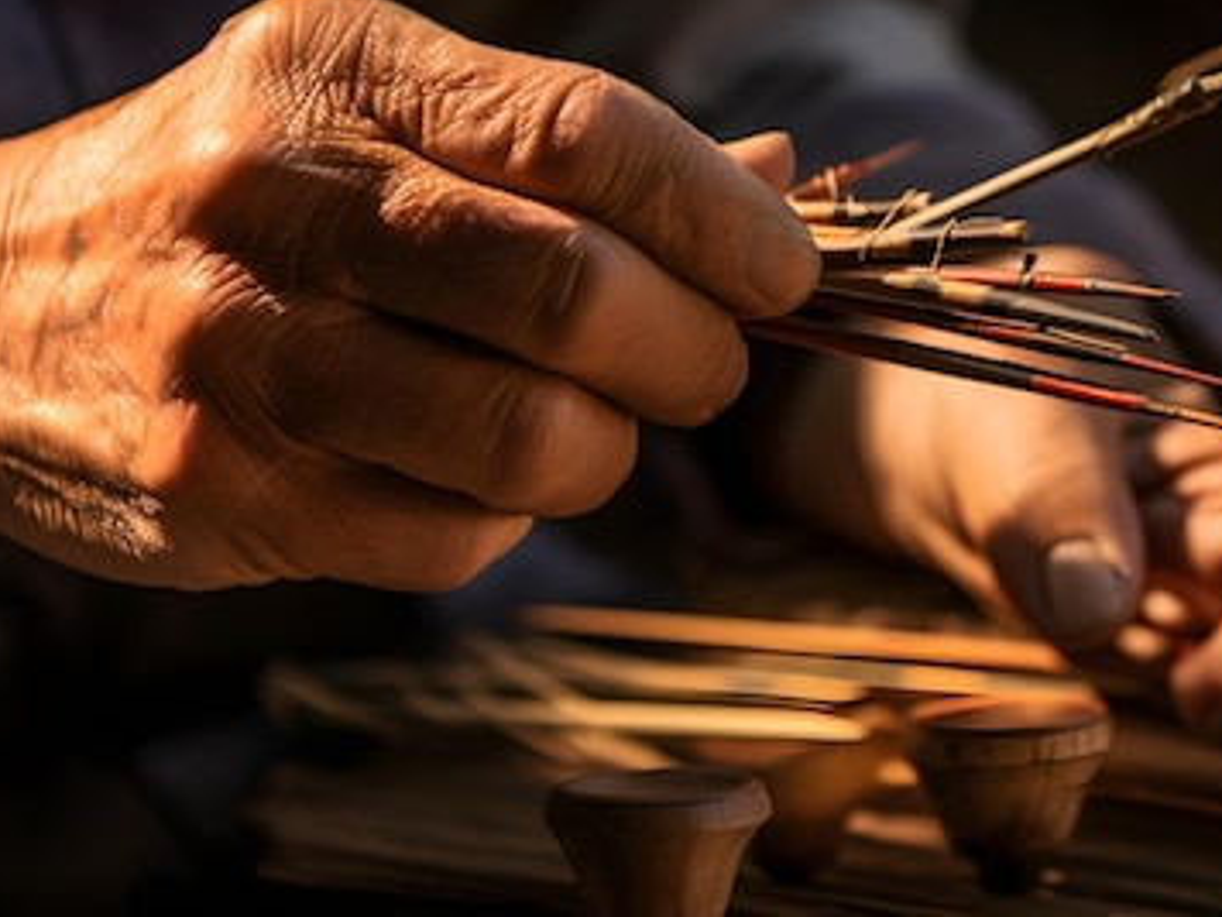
Jaw opening for the wooden peg seen at (1010, 777)?
2.9 cm
Find the distance between the wooden peg seen at (1010, 777) and the camera.
56.7 cm
What is the distance between the camera and the bundle of thin sticks seen at (976, 303)?
55.3 cm
How far does the camera sit from the thin wooden stick seen at (997, 372)?
55.3 cm
